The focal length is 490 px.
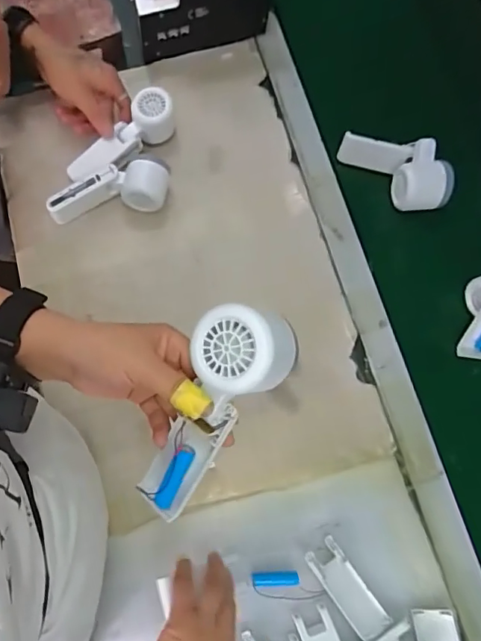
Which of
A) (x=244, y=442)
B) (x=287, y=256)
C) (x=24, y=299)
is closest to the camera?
(x=24, y=299)

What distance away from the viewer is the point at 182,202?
2.221ft

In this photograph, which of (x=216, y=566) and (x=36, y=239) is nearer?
(x=216, y=566)

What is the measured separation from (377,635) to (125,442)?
331mm

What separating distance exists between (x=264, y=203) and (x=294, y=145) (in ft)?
0.321

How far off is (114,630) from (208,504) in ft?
0.556

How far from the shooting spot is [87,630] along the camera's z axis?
1.358 ft

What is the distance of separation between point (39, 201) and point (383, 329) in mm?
484

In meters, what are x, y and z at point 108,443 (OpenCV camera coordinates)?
(-0.160, 0.149, 0.557)

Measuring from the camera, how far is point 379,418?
604 mm

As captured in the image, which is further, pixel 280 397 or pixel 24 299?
pixel 280 397

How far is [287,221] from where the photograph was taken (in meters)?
0.658

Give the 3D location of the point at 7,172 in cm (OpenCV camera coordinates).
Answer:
(-32.5, -20.6, 64.3)

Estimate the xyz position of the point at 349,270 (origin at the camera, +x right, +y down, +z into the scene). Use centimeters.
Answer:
(13.2, -6.0, 65.4)

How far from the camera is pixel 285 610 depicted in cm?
52.3

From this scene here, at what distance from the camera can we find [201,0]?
64.9 centimetres

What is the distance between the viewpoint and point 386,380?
0.619 metres

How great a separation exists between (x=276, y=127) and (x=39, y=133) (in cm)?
33.5

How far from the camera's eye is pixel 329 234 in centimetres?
66.7

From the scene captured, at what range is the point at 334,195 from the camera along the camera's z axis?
68.4 centimetres

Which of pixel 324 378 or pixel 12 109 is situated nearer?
pixel 324 378

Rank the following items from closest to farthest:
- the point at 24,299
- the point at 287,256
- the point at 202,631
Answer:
1. the point at 24,299
2. the point at 202,631
3. the point at 287,256

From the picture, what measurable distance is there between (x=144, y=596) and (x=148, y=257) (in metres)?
0.414
